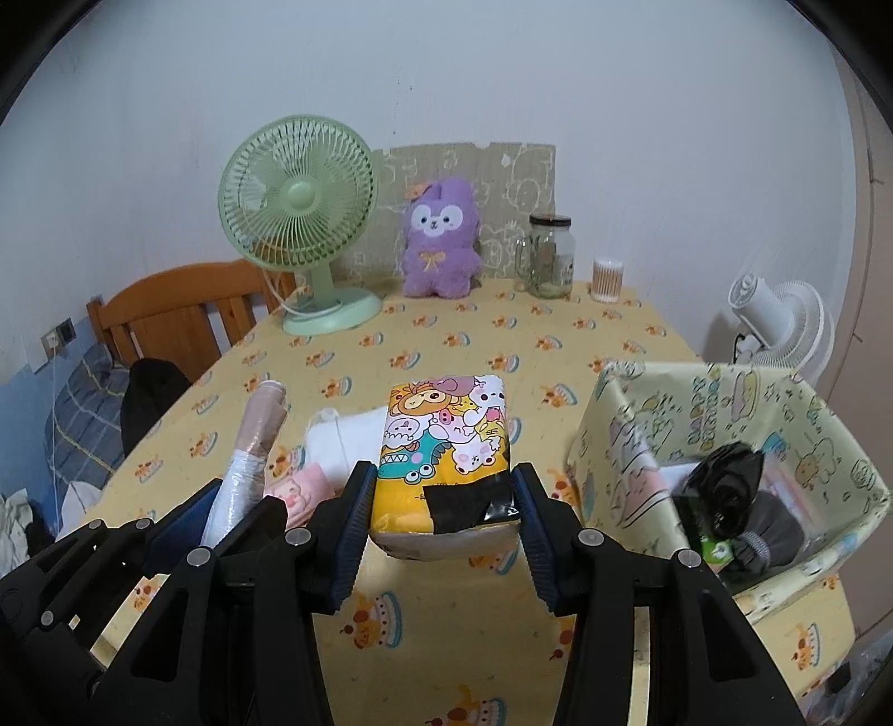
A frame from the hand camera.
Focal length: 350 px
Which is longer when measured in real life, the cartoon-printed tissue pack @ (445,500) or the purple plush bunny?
The purple plush bunny
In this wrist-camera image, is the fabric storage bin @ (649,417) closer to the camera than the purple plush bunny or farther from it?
Closer
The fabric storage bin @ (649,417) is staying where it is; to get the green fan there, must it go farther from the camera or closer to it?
Closer
